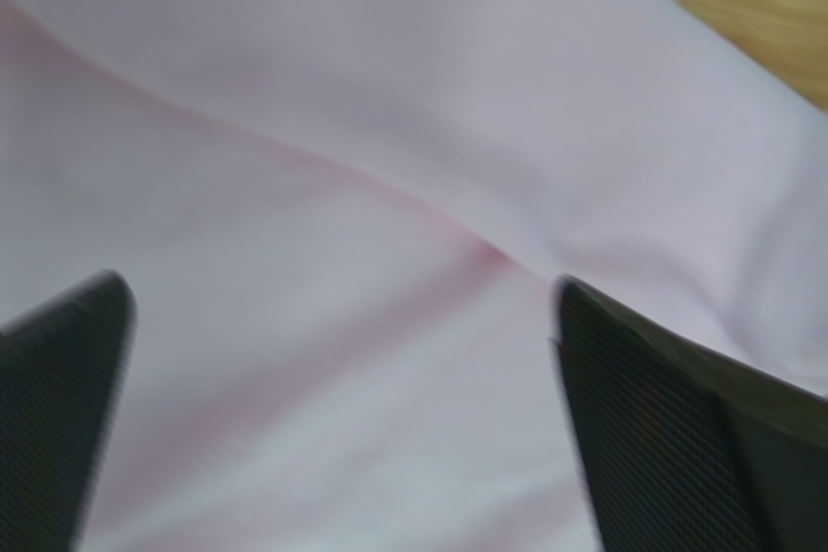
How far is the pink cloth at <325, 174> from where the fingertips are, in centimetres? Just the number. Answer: 10.5
